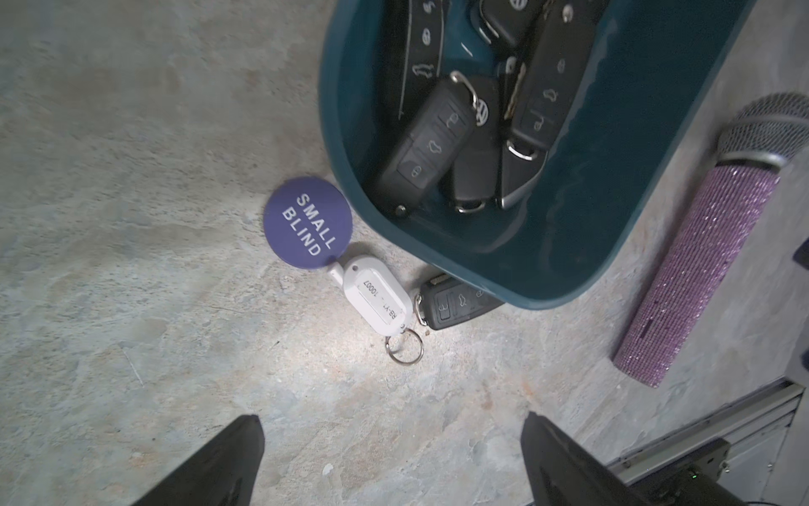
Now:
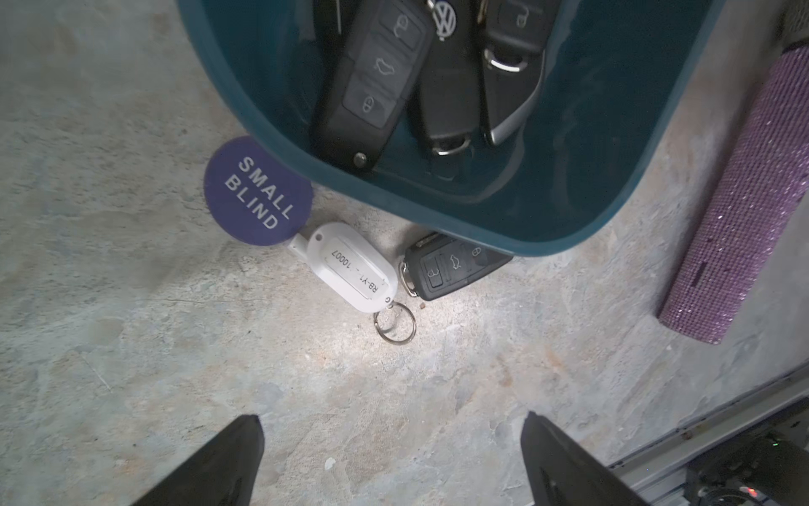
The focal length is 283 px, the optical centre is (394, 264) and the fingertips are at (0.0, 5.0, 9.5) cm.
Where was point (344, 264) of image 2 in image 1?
[372, 293]
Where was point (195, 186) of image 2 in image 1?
[255, 212]
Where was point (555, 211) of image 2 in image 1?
[542, 271]
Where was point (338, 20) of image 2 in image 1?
[400, 105]
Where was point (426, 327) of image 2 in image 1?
[428, 352]
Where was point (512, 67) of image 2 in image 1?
[525, 156]
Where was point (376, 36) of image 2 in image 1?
[433, 125]
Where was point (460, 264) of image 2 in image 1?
[466, 302]
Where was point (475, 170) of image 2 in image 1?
[485, 226]
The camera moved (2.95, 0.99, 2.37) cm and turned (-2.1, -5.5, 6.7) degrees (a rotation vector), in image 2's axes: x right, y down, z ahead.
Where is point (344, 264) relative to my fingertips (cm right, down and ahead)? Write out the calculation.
In image 1: (372, 293)
Lens distortion: small
Without the rotation = (372, 293) rotated by (2.1, 5.5, -6.7) degrees = (402, 283)
Shift in x = 402 − 344 = 58 px
Pixels from centre = 402 − 394 = 8 px
Depth = (focal length × move right − pixels from centre × move ahead) / shift = (283 × 2.95 − 8 × 2.37) / 58 = (834.85 − 18.96) / 58 = 815.89 / 58 = 14.1 cm
Right of the camera = (x − centre x) × depth / focal length = (344 − 394) × 14.1 / 283 = -2.5 cm
Down from the camera = (y − centre y) × depth / focal length = (264 − 264) × 14.1 / 283 = 0.0 cm
Offset = (right, down, depth) − fingertips = (-2.5, 0.0, 14.1) − (0.0, 5.0, 9.5) = (-2.5, -5.0, 4.6) cm
Between the fingers? no
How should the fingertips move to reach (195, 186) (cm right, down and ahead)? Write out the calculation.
In image 1: (255, 212)
Lens distortion: small
Without the rotation = (255, 212) rotated by (2.1, 5.5, -6.7) degrees = (281, 218)
Shift in x = 281 − 195 = 86 px
Pixels from centre = 281 − 394 = -113 px
Depth = (focal length × move right − pixels from centre × move ahead) / shift = (283 × 2.95 − (-113) × 2.37) / 86 = (834.85 − (-267.81)) / 86 = 1102.66 / 86 = 12.8 cm
Right of the camera ≈ -9.0 cm
Down from the camera ≈ -3.3 cm
Offset = (right, down, depth) − fingertips = (-9.0, -3.3, 12.8) − (0.0, 5.0, 9.5) = (-9.0, -8.3, 3.3) cm
Between the fingers? no
